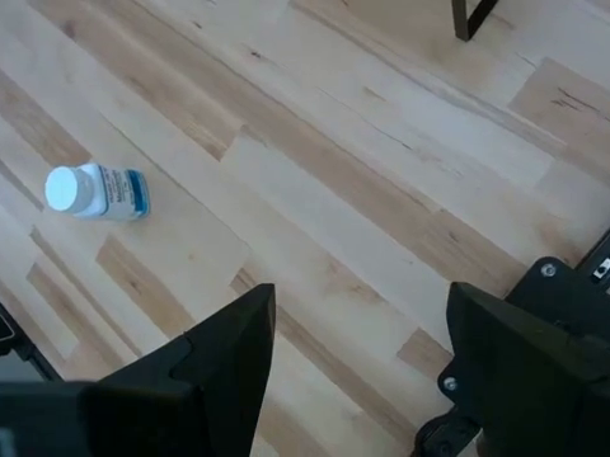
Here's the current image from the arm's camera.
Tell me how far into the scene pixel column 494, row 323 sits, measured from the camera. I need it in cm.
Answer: 7.9 cm
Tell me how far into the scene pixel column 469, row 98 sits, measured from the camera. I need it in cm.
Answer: 31.2 cm
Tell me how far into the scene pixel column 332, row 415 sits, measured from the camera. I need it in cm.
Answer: 35.3 cm
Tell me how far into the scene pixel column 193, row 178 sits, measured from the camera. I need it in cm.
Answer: 41.4 cm
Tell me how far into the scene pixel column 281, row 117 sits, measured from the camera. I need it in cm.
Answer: 37.7 cm
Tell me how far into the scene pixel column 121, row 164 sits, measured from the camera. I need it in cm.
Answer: 45.3 cm
